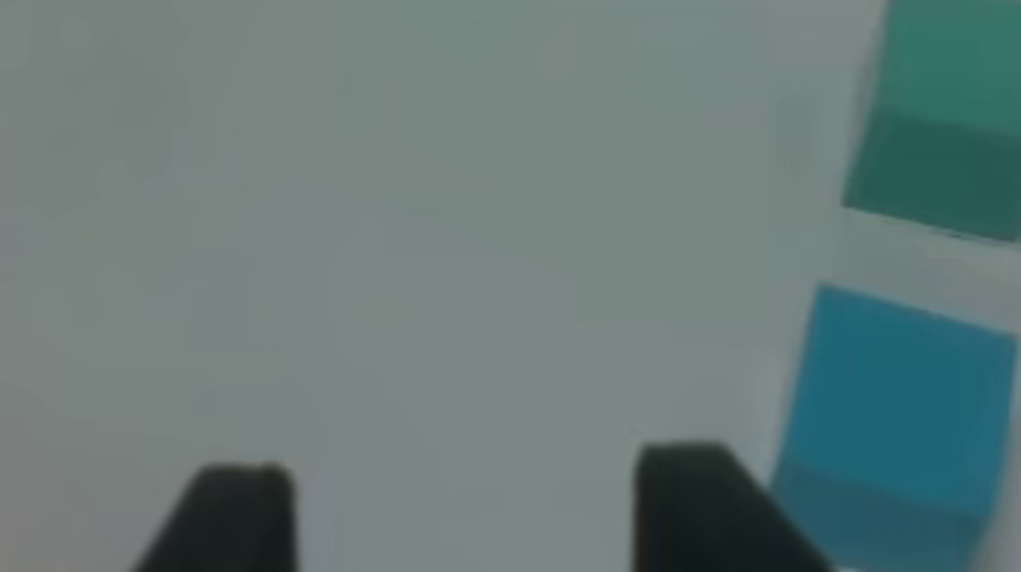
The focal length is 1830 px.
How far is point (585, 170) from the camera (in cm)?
41.8
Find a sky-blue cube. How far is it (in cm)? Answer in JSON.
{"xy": [902, 413], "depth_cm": 34.0}
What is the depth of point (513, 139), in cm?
42.3
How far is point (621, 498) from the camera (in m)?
0.37
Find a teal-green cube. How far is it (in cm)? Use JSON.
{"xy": [968, 94], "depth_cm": 38.6}
